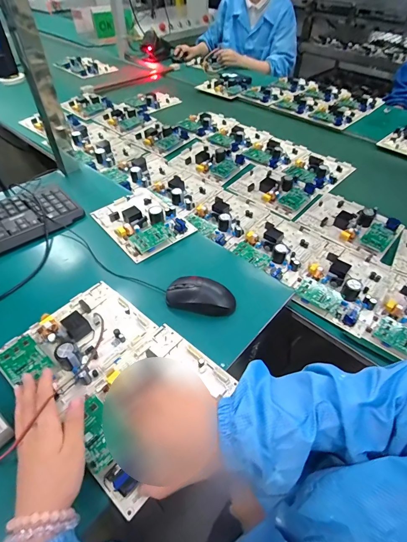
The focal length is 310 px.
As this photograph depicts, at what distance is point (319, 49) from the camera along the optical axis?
2060 mm

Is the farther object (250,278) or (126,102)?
(126,102)

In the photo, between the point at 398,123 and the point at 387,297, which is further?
the point at 398,123

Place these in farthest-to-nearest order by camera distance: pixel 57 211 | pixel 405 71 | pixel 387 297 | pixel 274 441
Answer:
1. pixel 405 71
2. pixel 57 211
3. pixel 387 297
4. pixel 274 441

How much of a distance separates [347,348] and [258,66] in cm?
142.5

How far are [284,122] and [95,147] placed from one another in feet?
2.24

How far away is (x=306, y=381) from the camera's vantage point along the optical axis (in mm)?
350

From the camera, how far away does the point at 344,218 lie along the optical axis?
2.182 ft

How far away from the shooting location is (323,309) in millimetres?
523

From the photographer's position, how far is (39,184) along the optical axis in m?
0.70

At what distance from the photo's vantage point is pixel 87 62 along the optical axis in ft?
4.76

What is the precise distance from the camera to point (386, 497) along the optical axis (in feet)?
0.83

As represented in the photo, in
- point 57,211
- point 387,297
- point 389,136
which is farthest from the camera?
point 389,136

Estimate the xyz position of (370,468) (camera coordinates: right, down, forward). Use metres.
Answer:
(0.156, 0.184, 0.289)

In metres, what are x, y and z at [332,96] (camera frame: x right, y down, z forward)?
(0.496, -0.673, 1.190)

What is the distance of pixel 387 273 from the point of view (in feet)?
1.93

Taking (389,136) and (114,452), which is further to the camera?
(389,136)

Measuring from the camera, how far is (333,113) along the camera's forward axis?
1.04 meters

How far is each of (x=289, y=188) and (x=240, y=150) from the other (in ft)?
0.77

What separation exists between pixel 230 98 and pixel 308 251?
860 millimetres

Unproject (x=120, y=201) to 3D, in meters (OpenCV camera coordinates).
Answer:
(-0.183, -0.152, 0.680)

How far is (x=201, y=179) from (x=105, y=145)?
335 millimetres

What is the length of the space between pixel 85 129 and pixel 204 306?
2.619ft
